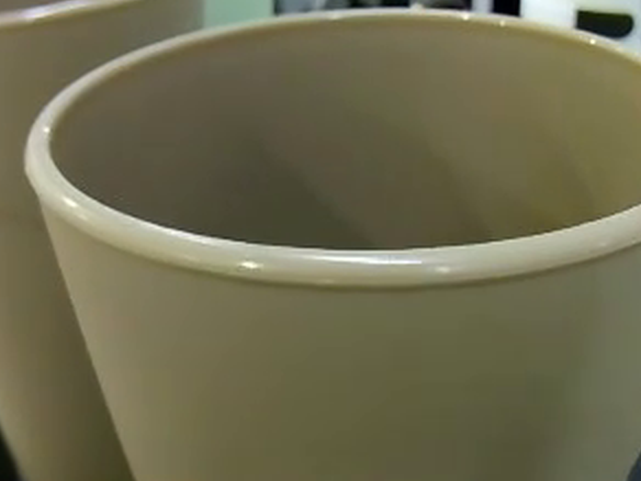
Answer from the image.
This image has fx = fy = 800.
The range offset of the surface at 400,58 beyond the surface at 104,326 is 4 centimetres.
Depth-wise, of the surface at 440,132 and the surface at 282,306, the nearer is the surface at 282,306.
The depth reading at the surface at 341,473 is 7 centimetres.
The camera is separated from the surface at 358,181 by 13 centimetres.
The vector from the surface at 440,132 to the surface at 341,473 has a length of 7 centimetres.
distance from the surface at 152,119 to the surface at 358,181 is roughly 4 centimetres
